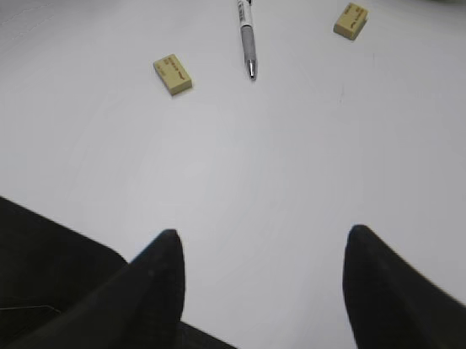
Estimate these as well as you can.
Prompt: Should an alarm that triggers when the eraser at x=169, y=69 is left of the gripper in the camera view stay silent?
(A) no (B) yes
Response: (A)

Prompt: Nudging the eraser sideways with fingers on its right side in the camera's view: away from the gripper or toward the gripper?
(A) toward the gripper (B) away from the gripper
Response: (B)

